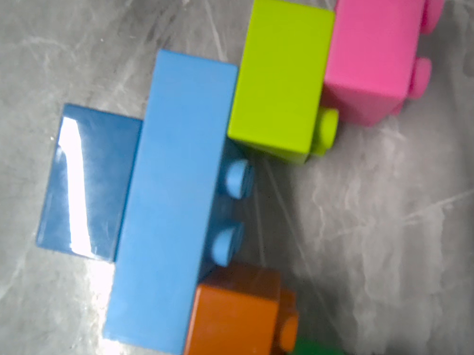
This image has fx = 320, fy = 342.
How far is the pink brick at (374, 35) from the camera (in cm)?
7.2
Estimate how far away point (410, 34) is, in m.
0.072
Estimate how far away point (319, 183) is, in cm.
10.3
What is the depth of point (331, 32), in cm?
7.4
